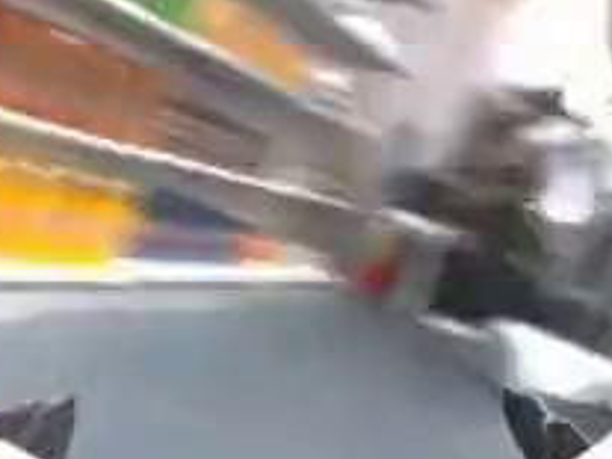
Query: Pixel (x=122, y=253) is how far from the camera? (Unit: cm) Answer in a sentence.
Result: Relative to the camera, pixel (x=122, y=253) sits at a depth of 307.9cm.
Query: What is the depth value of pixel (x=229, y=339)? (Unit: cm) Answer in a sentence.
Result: Seen from the camera, pixel (x=229, y=339) lies at a depth of 316.4cm.
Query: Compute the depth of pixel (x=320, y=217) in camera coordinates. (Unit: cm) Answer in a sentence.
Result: Pixel (x=320, y=217) sits 479.0cm from the camera.
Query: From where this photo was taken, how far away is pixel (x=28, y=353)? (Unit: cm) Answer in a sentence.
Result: The z-distance from the camera to pixel (x=28, y=353) is 212.8cm.
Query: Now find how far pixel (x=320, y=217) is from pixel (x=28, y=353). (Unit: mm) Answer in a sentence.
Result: The actual distance between pixel (x=28, y=353) and pixel (x=320, y=217) is close to 2769mm.
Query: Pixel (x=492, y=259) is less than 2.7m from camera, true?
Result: No.
